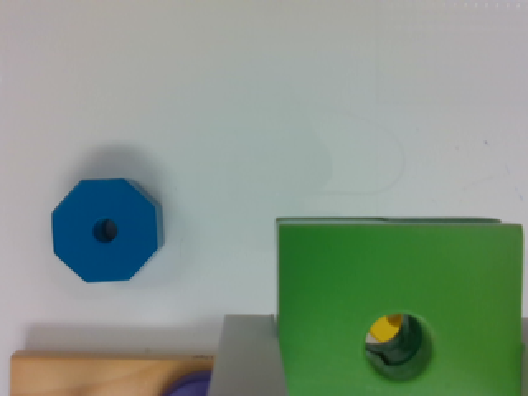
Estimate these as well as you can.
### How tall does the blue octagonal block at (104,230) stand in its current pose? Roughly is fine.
Its top is 28 millimetres up.

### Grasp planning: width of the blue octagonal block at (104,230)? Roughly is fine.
72 millimetres, roughly.

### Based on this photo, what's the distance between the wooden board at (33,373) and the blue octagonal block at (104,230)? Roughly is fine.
Looks like 110 millimetres.

